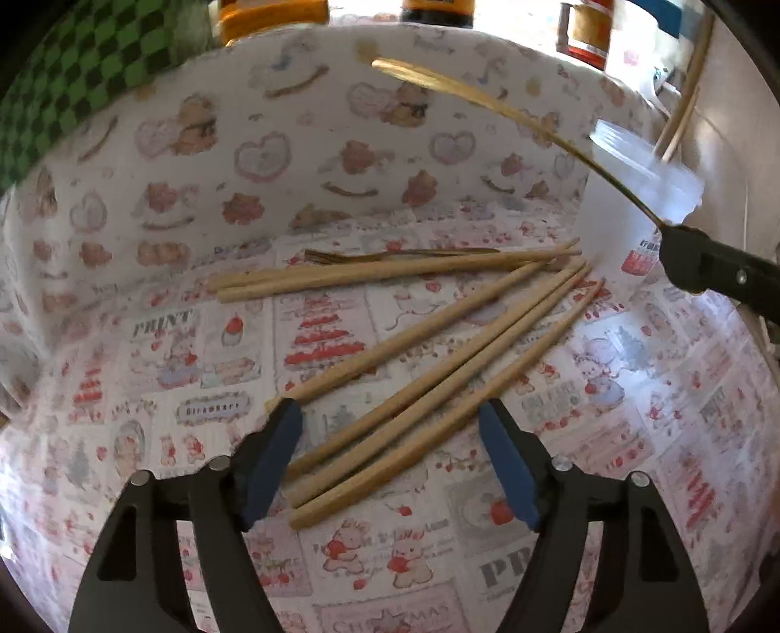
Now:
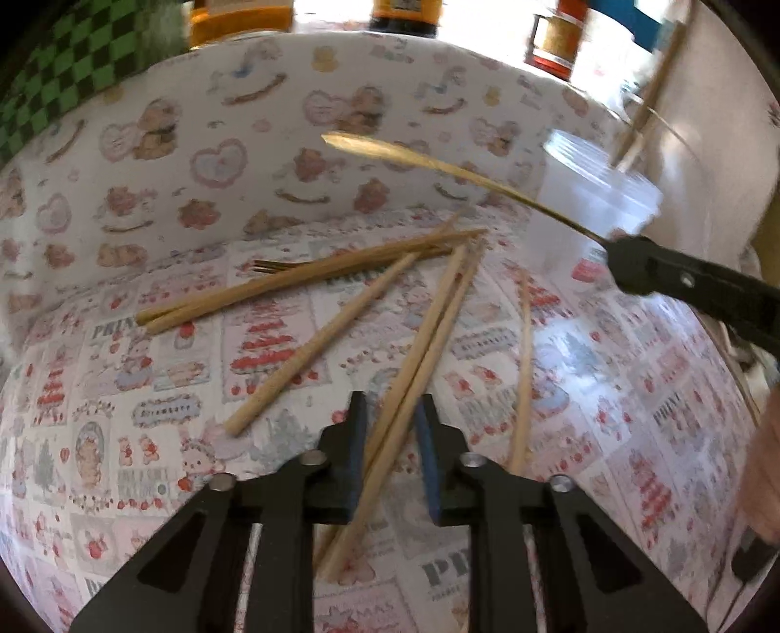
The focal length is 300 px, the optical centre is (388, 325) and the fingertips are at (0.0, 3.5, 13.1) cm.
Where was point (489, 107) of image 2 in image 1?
[531, 98]
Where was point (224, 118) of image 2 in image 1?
[265, 111]
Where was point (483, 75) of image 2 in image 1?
[524, 65]
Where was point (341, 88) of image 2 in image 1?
[384, 80]
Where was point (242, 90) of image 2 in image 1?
[283, 83]
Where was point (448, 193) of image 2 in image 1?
[495, 185]
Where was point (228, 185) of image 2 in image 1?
[273, 179]
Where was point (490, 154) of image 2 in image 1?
[534, 145]
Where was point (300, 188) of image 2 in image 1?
[347, 181]
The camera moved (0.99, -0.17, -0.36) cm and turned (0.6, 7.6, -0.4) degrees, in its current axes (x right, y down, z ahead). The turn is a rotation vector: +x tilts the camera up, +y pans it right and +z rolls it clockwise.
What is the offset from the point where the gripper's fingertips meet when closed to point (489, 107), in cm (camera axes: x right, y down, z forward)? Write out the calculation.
Same point in image 1: (531, 98)
Lens distortion: too large to triangulate
Depth by eye ~ 18.3 cm
Right of the camera ~ 8.1 cm
Down from the camera ~ -17.4 cm
From the fingertips = (right, down, depth) - fingertips = (8.1, -17.4, 18.3) - (0.0, 3.5, 13.1) = (8.1, -20.9, 5.2) cm
Between the fingers? no
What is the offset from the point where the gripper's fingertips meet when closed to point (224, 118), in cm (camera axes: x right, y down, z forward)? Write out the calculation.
Same point in image 1: (265, 111)
Lens distortion: too large to triangulate
Depth by eye ~ 12.5 cm
Right of the camera ~ -9.7 cm
Down from the camera ~ -12.2 cm
From the fingertips = (right, down, depth) - fingertips = (-9.7, -12.2, 12.5) - (0.0, 3.5, 13.1) = (-9.7, -15.7, -0.6) cm
Between the fingers? no
